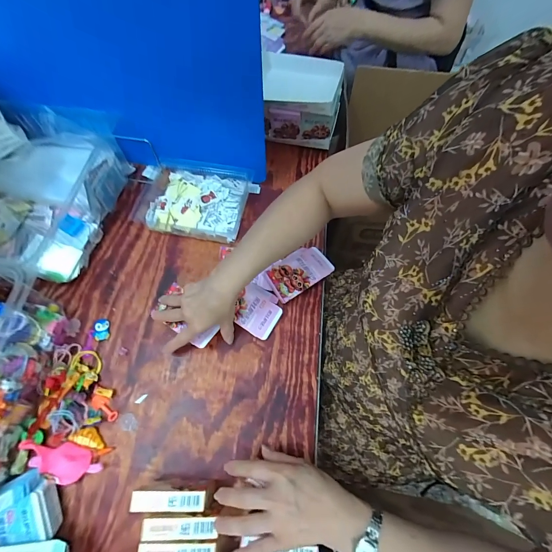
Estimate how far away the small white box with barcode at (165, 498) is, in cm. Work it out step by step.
Endpoints: (130, 500), (210, 499)
Real span ≈ 10.8 cm
Span in pixels = sqrt((210 - 130)^2 + (500 - 499)^2) = 80 px
Focal length ≈ 290 px
Depth = focal length * real span / span in pixels = 290 * 10.8 / 80 = 39.1 cm
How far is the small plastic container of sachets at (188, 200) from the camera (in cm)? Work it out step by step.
Endpoints: (144, 172), (259, 191)
Real span ≈ 24.6 cm
Span in pixels = sqrt((259 - 144)^2 + (191 - 172)^2) = 117 px
Depth = focal length * real span / span in pixels = 290 * 24.6 / 117 = 61.0 cm
